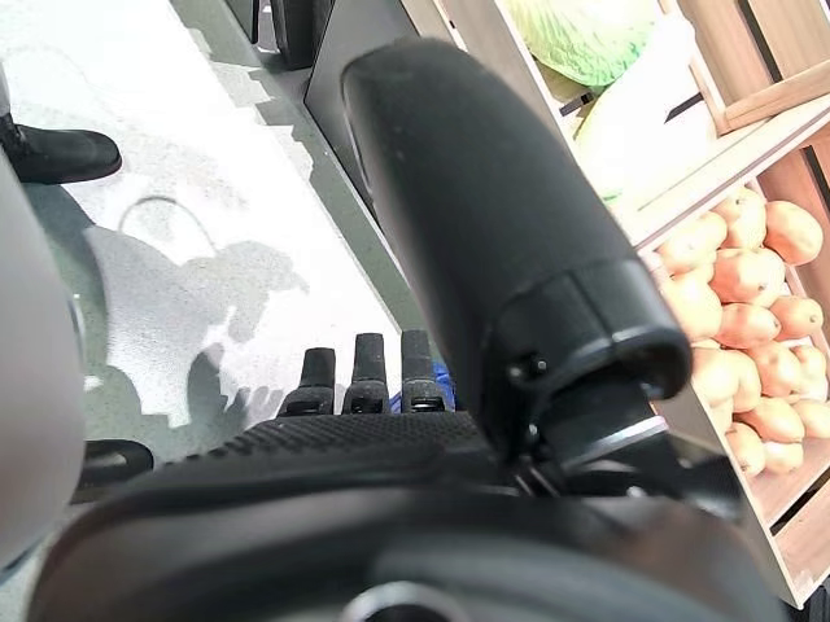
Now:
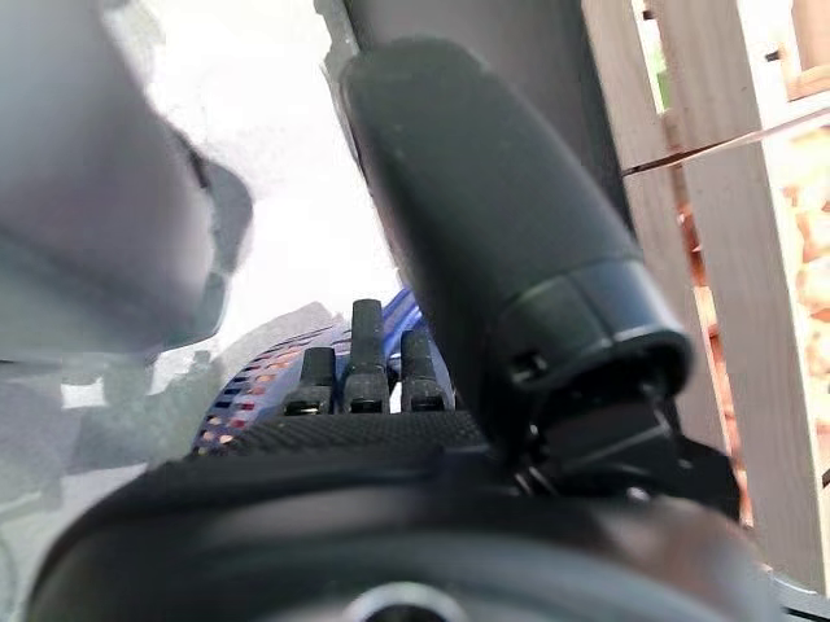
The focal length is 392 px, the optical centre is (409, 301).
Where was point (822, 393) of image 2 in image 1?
[786, 422]
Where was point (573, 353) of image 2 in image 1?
on the gripper
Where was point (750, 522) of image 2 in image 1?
hidden
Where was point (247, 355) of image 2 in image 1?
hidden
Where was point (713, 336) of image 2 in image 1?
hidden
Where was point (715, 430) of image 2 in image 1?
hidden
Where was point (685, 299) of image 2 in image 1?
hidden
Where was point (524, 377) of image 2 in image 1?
on the gripper
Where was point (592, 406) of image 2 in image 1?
on the gripper
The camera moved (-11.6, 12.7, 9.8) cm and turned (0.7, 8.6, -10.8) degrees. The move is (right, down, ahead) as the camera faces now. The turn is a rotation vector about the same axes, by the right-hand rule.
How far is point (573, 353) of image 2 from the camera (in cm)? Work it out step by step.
In image 1: it moves with the camera, so can't triangulate
Estimated depth ~ 5.2 cm
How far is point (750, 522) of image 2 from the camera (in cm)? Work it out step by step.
In image 1: hidden, so can't triangulate
Estimated depth ~ 40.9 cm
